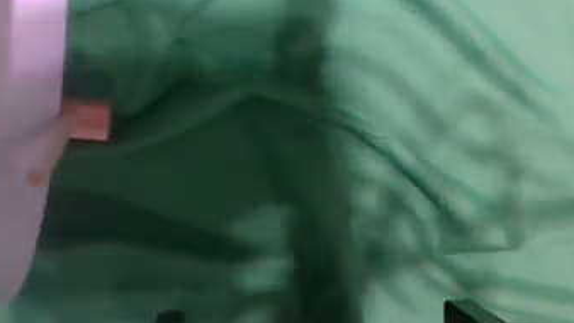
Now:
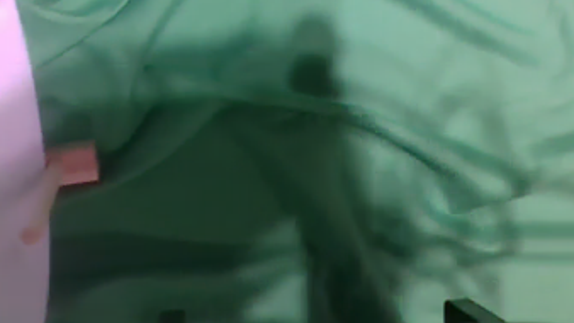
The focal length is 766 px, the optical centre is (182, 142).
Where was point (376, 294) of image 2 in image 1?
[347, 305]
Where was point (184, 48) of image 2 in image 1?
[221, 30]
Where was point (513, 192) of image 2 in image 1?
[505, 243]
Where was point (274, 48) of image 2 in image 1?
[305, 48]
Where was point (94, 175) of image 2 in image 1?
[104, 135]
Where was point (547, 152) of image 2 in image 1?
[545, 212]
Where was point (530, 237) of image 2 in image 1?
[510, 290]
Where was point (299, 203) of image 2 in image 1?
[297, 207]
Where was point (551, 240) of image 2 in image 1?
[528, 298]
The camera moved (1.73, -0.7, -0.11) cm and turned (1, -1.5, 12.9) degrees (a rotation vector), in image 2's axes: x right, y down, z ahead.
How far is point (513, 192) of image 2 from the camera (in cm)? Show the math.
Same point in image 1: (505, 243)
Lens distortion: small
Corrected for the turn = (505, 243) rotated by (-1, 1.5, -12.9) degrees = (545, 180)
Shift in x = 545 - 513 = 32 px
Pixels from centre = 545 - 182 = 363 px
Depth = (focal length * move right - pixels from centre * move ahead) / shift = (766 * 1.73 - 363 * (-0.11)) / 32 = (1325.18 - (-39.93)) / 32 = 1365.11 / 32 = 42.7 cm
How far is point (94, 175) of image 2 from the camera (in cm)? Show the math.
Same point in image 1: (104, 135)
Lens distortion: small
Corrected for the turn = (104, 135) rotated by (-1, 1.5, -12.9) degrees = (126, 164)
Shift in x = 126 - 94 = 32 px
Pixels from centre = 126 - 182 = -56 px
Depth = (focal length * move right - pixels from centre * move ahead) / shift = (766 * 1.73 - (-56) * (-0.11)) / 32 = (1325.18 - 6.16) / 32 = 1319.02 / 32 = 41.2 cm
